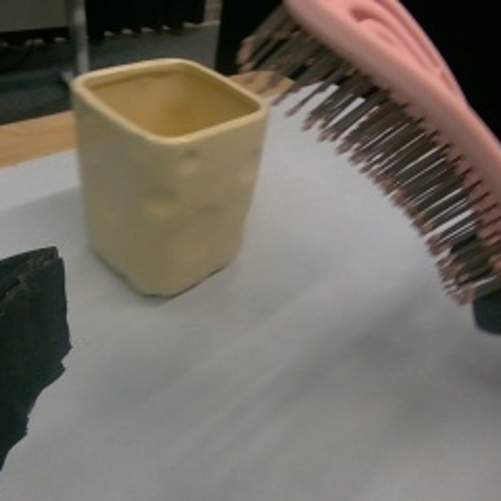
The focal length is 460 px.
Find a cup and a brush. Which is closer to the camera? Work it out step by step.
Cup: pixel (170, 120), depth ~ 28.9 cm
Brush: pixel (349, 46), depth ~ 10.2 cm
Depths: 10.2 < 28.9
Closer: brush
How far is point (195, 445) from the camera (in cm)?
21.5
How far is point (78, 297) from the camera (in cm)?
26.8
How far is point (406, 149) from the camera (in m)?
0.121
